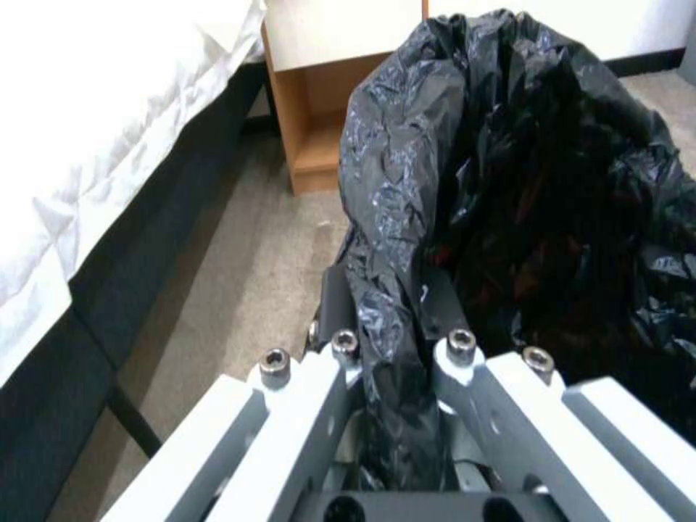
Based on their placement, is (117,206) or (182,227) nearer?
(117,206)

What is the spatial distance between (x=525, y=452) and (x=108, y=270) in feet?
1.732

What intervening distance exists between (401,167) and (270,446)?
0.075 m

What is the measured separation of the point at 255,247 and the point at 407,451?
881 mm

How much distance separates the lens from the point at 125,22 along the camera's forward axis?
18.31 inches

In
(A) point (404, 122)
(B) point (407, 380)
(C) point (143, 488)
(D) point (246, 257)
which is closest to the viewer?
(C) point (143, 488)

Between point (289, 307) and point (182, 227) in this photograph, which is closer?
point (182, 227)

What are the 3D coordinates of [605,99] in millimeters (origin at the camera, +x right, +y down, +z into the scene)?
(110, -51, 148)

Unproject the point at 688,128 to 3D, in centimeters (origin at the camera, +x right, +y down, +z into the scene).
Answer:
(94.6, -27.4, 96.7)

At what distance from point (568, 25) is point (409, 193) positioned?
4.411 feet

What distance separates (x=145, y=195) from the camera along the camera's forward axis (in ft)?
1.764

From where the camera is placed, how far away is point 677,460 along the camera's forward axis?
0.063m

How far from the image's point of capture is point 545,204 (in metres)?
0.177

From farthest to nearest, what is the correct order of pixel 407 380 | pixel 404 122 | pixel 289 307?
pixel 289 307, pixel 404 122, pixel 407 380

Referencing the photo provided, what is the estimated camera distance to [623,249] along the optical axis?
0.583 feet

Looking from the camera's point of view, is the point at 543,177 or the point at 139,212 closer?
the point at 543,177

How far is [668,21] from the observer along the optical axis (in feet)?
3.598

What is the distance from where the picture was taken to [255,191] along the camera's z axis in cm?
110.5

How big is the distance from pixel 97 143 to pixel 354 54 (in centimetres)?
60.0

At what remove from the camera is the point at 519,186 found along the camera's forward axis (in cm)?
17.1

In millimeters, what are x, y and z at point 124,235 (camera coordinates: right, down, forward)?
(-310, -27, 493)

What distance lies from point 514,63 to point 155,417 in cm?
73.1

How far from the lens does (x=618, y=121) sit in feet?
0.502
